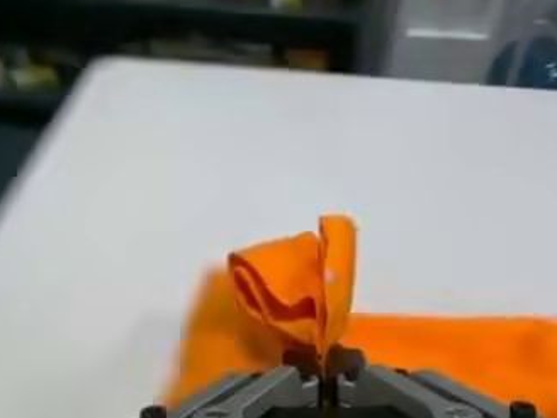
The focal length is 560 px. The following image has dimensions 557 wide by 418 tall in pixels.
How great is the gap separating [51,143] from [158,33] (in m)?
1.52

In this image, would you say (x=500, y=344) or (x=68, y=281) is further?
(x=68, y=281)

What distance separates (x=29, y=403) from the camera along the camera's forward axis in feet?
0.99

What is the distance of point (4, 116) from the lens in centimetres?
199.7

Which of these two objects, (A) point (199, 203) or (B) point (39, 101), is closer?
(A) point (199, 203)

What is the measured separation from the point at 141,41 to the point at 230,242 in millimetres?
1675

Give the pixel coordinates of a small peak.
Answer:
(298,294)

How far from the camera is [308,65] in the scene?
75.93 inches

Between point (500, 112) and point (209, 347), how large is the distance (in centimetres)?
40.0

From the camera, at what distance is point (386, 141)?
0.51 meters

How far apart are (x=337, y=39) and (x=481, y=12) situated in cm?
51.1

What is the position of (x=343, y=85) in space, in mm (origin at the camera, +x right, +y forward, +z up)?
(70, 591, 130)

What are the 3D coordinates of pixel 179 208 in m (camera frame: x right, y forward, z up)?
(-0.076, 0.430, 0.000)

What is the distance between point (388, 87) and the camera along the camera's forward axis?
23.34 inches

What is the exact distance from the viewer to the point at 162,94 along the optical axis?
1.827 feet

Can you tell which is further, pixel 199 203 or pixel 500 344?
pixel 199 203

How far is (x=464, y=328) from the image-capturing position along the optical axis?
334mm

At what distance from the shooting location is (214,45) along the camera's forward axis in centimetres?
190.4
